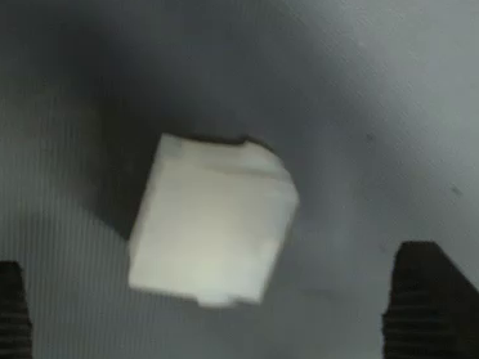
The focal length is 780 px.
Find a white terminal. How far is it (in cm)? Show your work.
Location: (213, 220)
Edge pixels: (189, 299), (237, 142)
Size in pixels = sqrt((237 - 189)**2 + (299 - 142)**2) = 164 px
True size ~ 2.7 cm
Distance = focal length * true size / size in pixels = 780 * 2.7 / 164 = 12.8 cm
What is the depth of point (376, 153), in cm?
13.3
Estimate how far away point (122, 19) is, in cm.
12.2
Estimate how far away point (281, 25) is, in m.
0.12
